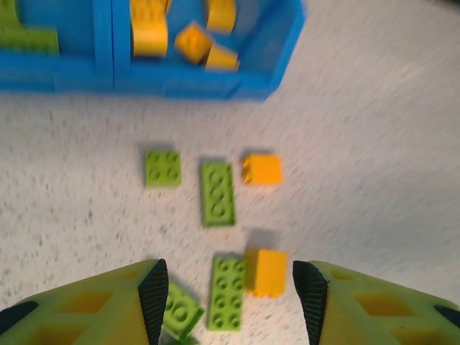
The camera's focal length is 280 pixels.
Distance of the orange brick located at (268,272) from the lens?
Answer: approximately 25.7 cm
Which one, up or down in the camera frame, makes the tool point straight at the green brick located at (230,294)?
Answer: down
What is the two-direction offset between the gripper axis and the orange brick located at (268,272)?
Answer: 3.2 cm to the right; 12.6 cm down
